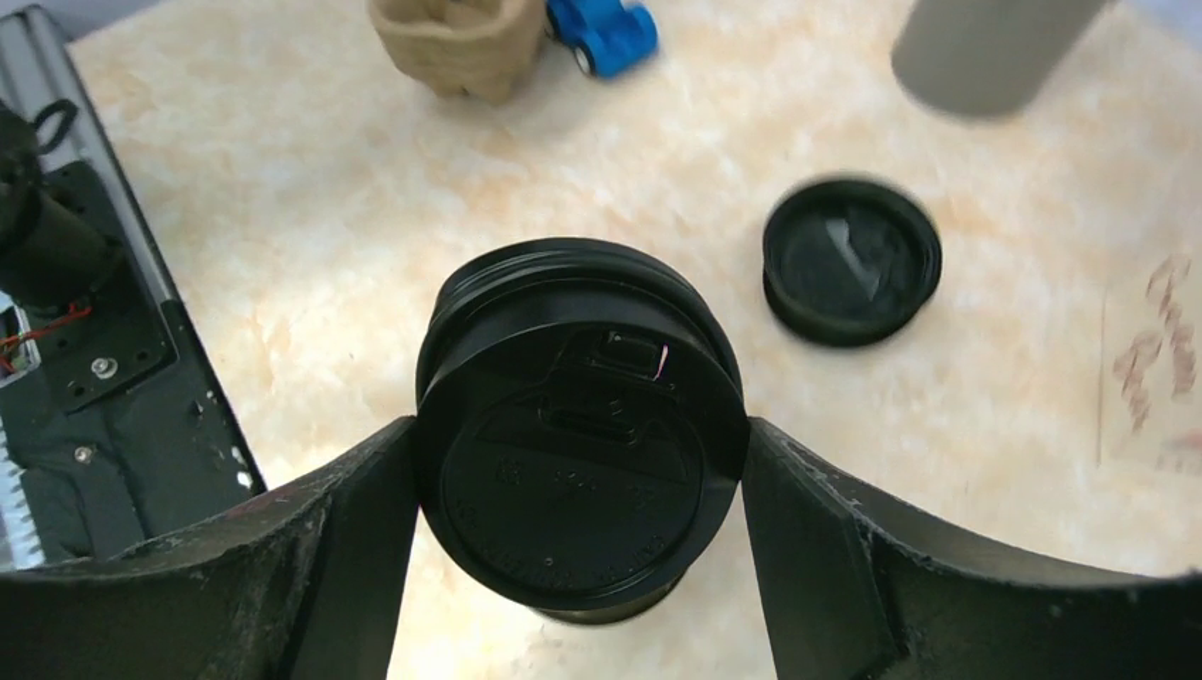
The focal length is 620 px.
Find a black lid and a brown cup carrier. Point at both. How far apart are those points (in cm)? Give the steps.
Black lid: at (854, 254), depth: about 33.8 cm
Brown cup carrier: at (461, 43), depth: about 38.2 cm
Difference in the image plane: about 26.6 cm
Depth difference = 38.2 - 33.8 = 4.4 cm
Distance = sqrt(difference in the image plane^2 + depth difference^2) = sqrt(26.6^2 + 4.4^2) = 27.0 cm
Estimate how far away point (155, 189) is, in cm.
44.8
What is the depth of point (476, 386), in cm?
12.2
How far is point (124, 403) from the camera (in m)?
0.377
